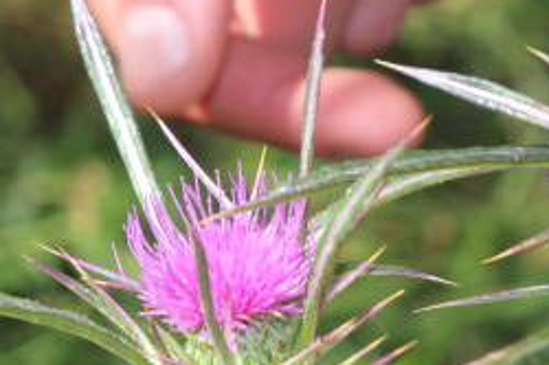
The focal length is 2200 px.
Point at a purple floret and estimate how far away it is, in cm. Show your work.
Position in the image: (231, 258)
Opposite edges: (135, 258), (308, 258)
Span in pixels = 308 - 135 = 173 px
Actual span ≈ 2.2 cm
Distance from the camera = focal length * actual span / span in pixels = 2200 * 2.2 / 173 = 28.0 cm
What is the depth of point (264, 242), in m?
0.284
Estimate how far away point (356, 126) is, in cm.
40.4
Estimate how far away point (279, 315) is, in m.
0.288
